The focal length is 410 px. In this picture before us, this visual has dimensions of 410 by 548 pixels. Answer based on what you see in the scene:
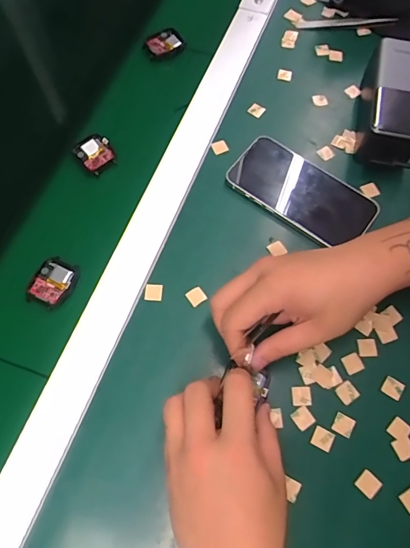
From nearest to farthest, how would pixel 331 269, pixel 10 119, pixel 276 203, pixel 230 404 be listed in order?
pixel 230 404
pixel 331 269
pixel 276 203
pixel 10 119

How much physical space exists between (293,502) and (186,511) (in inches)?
3.89

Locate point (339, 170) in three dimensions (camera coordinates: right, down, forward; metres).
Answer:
(0.144, -0.111, 0.444)

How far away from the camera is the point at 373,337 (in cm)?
37.0

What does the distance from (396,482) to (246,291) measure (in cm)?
19.4

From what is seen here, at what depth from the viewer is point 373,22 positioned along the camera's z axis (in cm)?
51.2

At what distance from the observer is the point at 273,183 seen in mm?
418

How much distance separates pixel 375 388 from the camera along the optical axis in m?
0.353

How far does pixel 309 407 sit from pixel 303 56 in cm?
41.0

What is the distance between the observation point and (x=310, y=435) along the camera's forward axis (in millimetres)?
338

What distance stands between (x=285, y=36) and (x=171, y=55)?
0.144 metres

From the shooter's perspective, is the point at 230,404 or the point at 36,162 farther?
the point at 36,162

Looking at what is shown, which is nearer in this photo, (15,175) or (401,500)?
(401,500)

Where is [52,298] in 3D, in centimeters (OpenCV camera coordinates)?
(-14.0, 2.3, 37.7)

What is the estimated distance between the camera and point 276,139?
0.443 m

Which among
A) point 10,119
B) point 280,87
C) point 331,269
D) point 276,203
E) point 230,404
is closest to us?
point 230,404

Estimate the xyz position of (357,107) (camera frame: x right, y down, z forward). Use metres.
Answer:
(0.175, -0.192, 0.478)

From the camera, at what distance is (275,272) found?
1.005ft

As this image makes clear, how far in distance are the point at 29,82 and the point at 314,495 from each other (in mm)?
919

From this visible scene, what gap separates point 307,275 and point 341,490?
173 millimetres

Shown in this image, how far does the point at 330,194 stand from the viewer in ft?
1.372

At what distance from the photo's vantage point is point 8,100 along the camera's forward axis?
888 mm
